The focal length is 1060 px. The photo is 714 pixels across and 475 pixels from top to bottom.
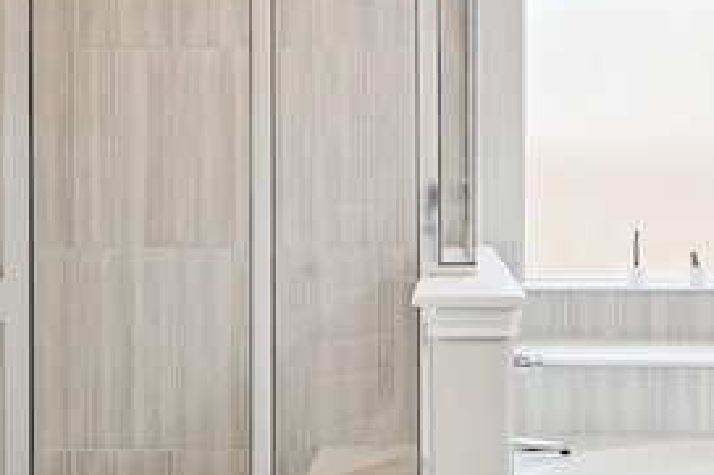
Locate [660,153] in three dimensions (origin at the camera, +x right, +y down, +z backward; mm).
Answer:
(937, -260, -3200)

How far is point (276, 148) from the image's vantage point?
6.26 ft

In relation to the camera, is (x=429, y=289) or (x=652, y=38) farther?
(x=652, y=38)

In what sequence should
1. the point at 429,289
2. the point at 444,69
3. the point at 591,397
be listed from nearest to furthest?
the point at 429,289
the point at 444,69
the point at 591,397

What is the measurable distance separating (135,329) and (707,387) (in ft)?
4.99

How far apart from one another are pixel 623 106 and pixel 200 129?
168 centimetres

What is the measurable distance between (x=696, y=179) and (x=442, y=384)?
6.27ft

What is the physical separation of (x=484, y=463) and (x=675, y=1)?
6.87 ft

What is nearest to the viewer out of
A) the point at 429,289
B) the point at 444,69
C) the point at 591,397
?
the point at 429,289

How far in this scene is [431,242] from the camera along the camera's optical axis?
6.21ft

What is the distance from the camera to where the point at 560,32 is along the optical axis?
3203 mm

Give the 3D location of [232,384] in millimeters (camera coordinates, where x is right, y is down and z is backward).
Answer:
(-223, 265, -1953)

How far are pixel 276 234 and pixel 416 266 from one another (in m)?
0.26

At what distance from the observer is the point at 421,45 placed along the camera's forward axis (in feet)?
6.13

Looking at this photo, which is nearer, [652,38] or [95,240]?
[95,240]

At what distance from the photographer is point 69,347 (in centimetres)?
202

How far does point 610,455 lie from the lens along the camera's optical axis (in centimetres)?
256

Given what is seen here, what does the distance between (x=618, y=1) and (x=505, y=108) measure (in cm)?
51

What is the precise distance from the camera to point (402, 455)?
1.89 meters

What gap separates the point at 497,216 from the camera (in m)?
3.09

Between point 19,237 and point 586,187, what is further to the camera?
point 586,187

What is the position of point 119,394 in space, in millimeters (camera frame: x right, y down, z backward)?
(-438, 290, -2020)

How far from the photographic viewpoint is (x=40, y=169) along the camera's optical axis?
199 centimetres
